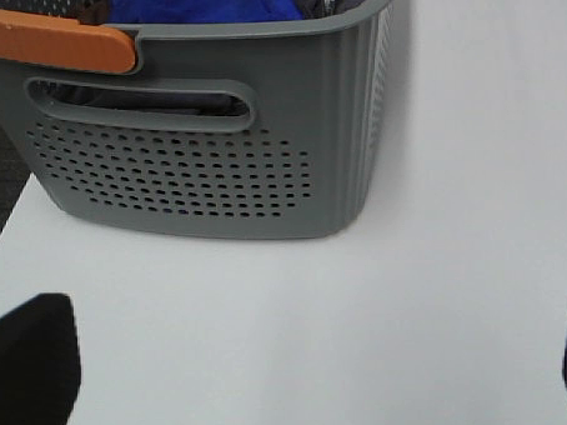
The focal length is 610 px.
Operator: Is a grey perforated basket visible?
Robot: yep
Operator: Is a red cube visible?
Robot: nope
Operator: How long would a straight line from the spot at (192, 103) to the orange handle at (39, 31) be? Round it.
Robot: 3 in
